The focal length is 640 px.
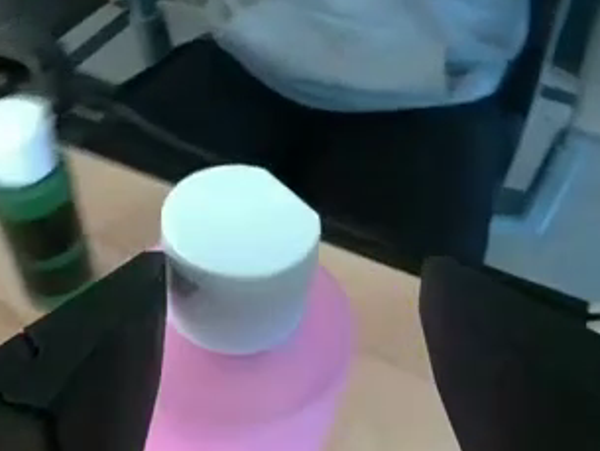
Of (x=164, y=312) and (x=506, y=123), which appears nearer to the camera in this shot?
(x=164, y=312)

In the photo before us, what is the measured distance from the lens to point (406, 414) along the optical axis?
269 millimetres

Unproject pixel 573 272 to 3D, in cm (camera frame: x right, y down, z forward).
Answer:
(51.2, 8.7, 125.6)

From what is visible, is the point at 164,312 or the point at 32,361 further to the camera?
the point at 164,312

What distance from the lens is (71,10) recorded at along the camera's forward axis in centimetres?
191.4

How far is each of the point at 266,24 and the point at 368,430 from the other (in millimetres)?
484

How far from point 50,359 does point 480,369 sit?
0.055 m

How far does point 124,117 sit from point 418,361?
206 millimetres

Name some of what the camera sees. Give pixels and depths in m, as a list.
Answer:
- white cap (240, 235): 0.112 m
- green bottle (36, 199): 0.234 m

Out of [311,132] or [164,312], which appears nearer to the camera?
[164,312]

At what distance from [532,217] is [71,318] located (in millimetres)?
872

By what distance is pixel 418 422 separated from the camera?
0.266 m

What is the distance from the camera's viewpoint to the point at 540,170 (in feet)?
2.753

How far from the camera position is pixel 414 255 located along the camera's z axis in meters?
0.330

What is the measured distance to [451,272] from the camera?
9.8 cm

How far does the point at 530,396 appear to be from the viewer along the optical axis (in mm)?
77

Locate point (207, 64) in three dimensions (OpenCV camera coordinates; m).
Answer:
(-0.107, -0.185, 0.713)

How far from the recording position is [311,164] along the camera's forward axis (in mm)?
677
